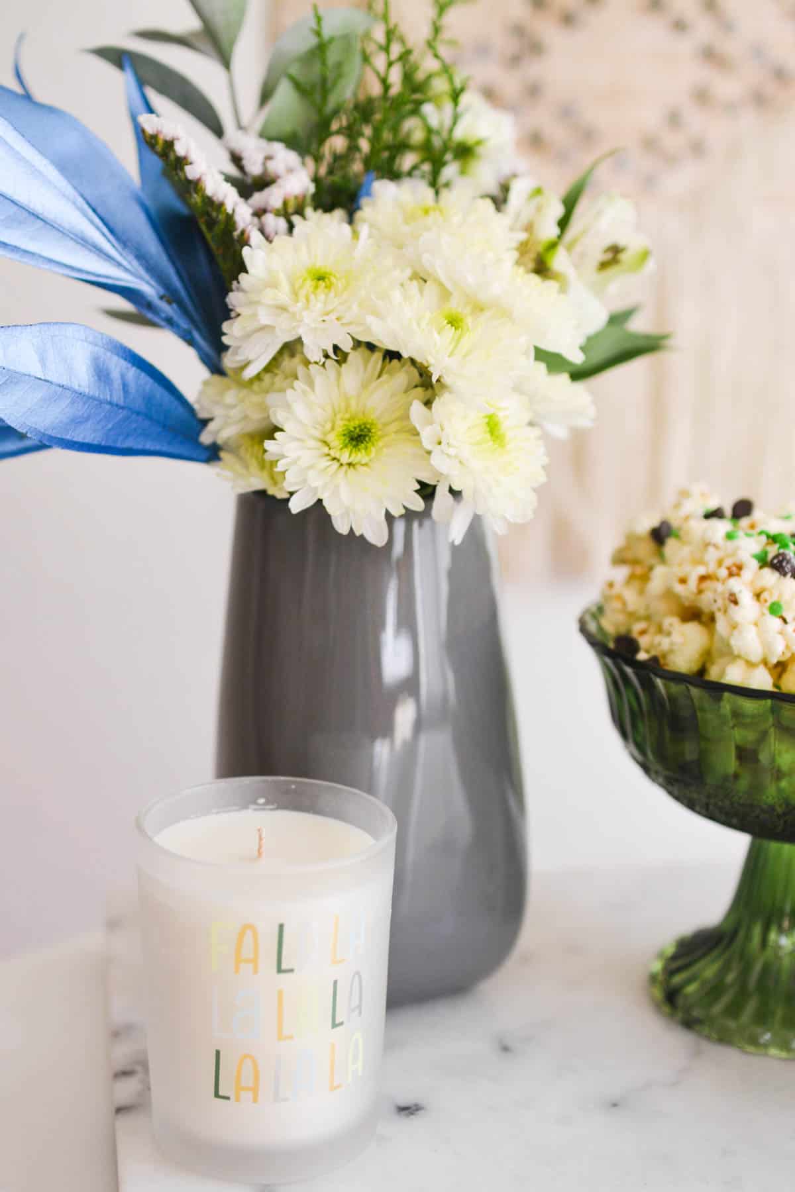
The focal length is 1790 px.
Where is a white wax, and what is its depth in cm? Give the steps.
Position in the image: (275, 837)
Endpoints: (156, 837), (371, 840)
Span in pixels = sqrt((371 - 156)^2 + (840 - 837)^2) = 215 px
True span ≈ 6.9 cm
Depth = focal length * true span / span in pixels = 1790 * 6.9 / 215 = 57.4 cm
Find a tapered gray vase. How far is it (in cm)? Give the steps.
Position in the image: (385, 715)
Endpoints: (278, 500), (496, 965)
Span in pixels = sqrt((496 - 278)^2 + (965 - 500)^2) = 514 px
True span ≈ 18.2 cm
Depth = focal length * true span / span in pixels = 1790 * 18.2 / 514 = 63.4 cm
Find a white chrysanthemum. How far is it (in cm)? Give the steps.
Position in the image: (353, 441)
Endpoints: (348, 355), (370, 542)
Span in pixels = sqrt((370 - 348)^2 + (542 - 355)^2) = 188 px
True span ≈ 6.0 cm
Depth = focal length * true span / span in pixels = 1790 * 6.0 / 188 = 57.1 cm
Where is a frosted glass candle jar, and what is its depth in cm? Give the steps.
Position in the image: (266, 971)
Endpoints: (259, 1183), (269, 779)
Span in pixels = sqrt((269 - 259)^2 + (1183 - 779)^2) = 404 px
True span ≈ 12.4 cm
Depth = focal length * true span / span in pixels = 1790 * 12.4 / 404 = 54.9 cm
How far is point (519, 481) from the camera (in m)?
0.580
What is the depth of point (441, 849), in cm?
64.3
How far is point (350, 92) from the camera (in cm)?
65.6
